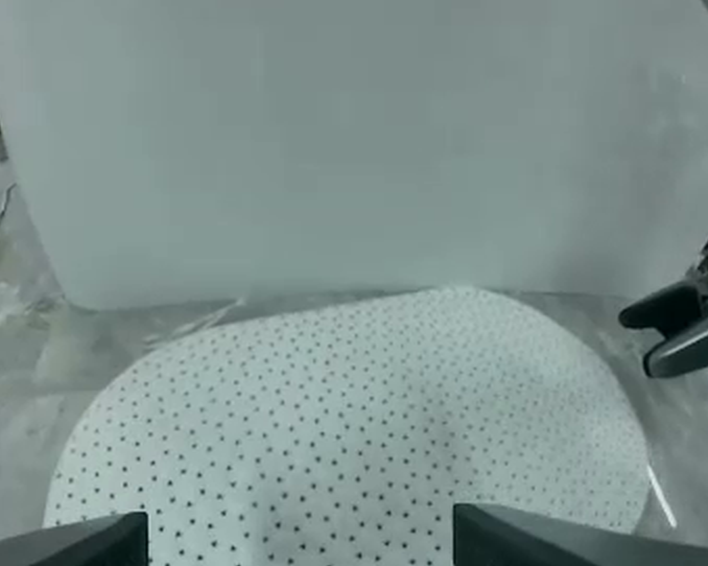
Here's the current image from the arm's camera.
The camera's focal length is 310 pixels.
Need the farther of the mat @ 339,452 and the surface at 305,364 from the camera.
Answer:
the surface at 305,364
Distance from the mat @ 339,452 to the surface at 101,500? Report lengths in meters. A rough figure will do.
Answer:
~0.20 m
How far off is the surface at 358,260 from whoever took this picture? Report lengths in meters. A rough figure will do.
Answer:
~0.40 m
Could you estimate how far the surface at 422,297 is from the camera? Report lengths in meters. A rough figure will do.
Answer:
~0.44 m
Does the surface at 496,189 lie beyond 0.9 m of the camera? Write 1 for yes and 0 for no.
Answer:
0
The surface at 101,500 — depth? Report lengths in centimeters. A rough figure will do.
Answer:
~15 cm
